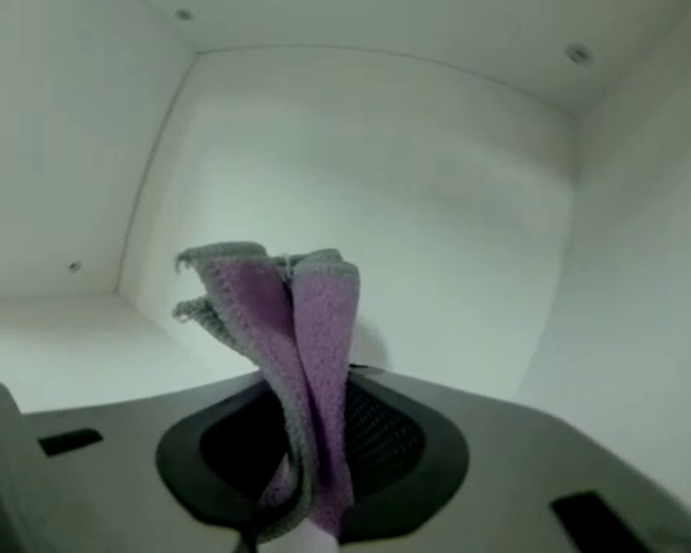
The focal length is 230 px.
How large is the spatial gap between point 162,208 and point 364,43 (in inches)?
9.42

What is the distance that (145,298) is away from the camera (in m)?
0.19

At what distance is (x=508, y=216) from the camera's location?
142mm

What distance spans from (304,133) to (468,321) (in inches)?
7.12

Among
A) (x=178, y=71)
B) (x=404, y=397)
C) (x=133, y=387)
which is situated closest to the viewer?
(x=404, y=397)

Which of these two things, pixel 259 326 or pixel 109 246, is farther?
pixel 109 246

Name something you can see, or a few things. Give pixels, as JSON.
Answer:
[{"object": "purple cloth", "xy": [297, 327]}, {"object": "shelf", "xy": [25, 327]}]

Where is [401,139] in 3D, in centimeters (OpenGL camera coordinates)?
(4.2, 9.6, -14.7)

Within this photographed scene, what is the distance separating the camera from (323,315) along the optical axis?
0.09 m

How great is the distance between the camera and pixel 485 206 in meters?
0.14

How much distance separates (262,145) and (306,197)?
0.201ft

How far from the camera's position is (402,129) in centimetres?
14.6

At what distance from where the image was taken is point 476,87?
0.14 meters

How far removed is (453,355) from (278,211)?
0.533ft

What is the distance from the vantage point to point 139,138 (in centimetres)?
15.6

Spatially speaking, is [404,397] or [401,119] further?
[401,119]

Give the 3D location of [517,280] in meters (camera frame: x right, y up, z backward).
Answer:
(0.119, -0.005, -0.144)

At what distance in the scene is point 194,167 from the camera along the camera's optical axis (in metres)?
0.17
